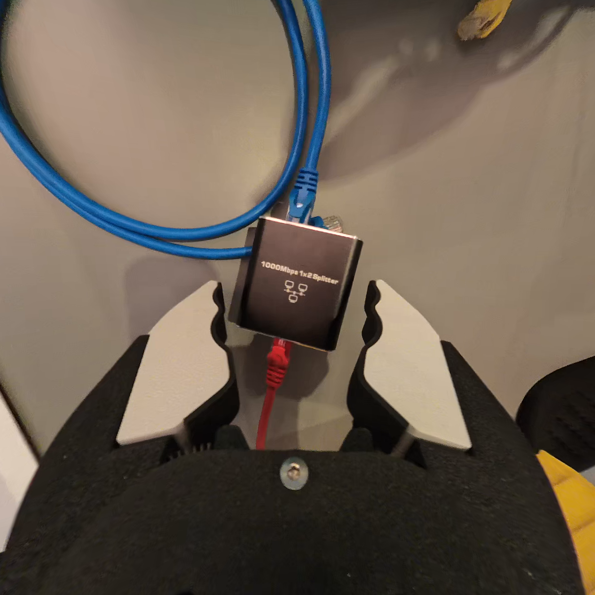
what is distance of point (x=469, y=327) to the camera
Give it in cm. 21 cm
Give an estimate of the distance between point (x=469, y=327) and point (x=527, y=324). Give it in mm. 64 mm
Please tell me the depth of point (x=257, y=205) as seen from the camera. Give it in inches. 5 in
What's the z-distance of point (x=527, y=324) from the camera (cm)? 22 cm
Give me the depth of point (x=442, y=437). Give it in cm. 6 cm
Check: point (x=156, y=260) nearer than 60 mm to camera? nope
